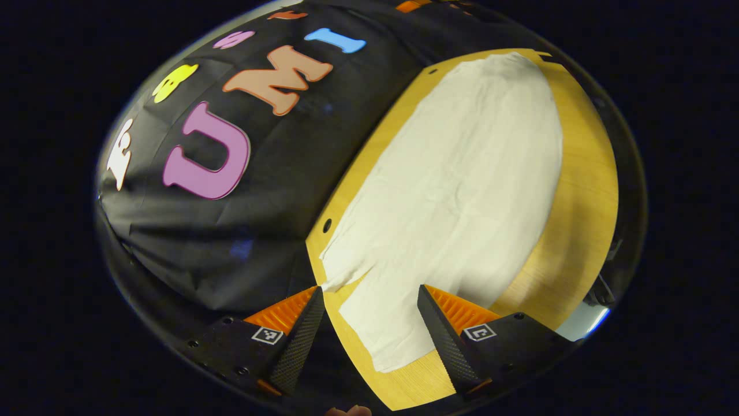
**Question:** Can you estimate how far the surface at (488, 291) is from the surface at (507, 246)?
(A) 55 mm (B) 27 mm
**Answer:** (A) 55 mm

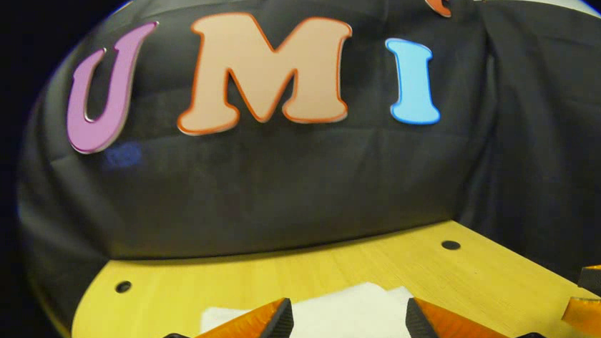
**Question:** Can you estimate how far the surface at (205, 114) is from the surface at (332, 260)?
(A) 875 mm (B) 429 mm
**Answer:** (B) 429 mm

